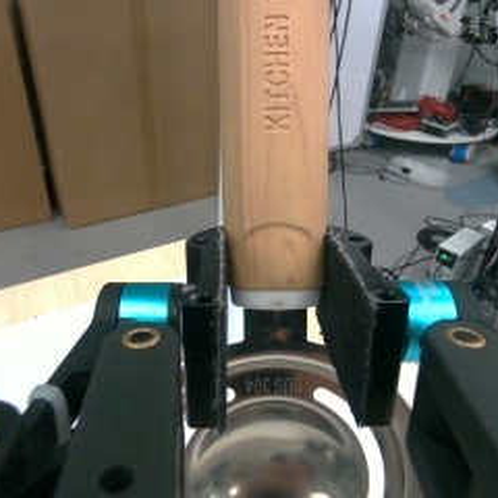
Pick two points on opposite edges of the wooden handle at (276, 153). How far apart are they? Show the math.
Real size: about 2.4 cm
Opposite edges: (223, 155), (326, 152)
Size in the image = sqrt((326 - 223)^2 + (155 - 152)^2) = 103 px
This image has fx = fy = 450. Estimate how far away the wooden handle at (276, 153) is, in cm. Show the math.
Distance from the camera = focal length * real size / size in the image = 450 * 2.4 / 103 = 10.5 cm
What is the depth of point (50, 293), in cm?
56.9
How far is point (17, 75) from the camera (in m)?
1.580
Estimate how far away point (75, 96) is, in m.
1.626
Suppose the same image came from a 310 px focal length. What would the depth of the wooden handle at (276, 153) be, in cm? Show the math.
Distance from the camera = focal length * real size / size in the image = 310 * 2.4 / 103 = 7.2 cm
